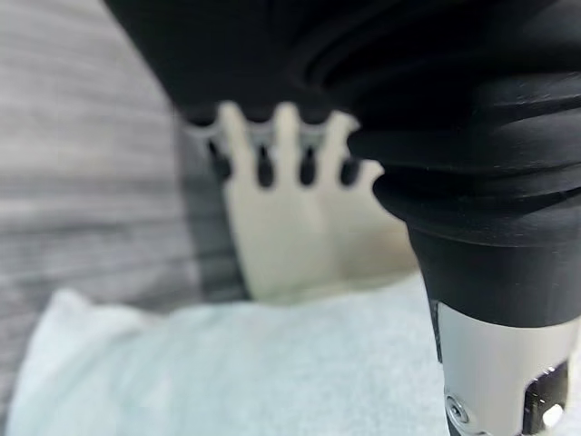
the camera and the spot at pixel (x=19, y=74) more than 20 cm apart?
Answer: Yes
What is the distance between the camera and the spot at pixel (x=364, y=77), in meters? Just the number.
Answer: 0.064
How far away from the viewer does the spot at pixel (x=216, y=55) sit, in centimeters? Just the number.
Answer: 7.3
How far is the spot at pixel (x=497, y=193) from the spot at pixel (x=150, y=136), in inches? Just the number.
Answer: 19.5
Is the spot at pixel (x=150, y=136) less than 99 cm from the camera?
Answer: Yes
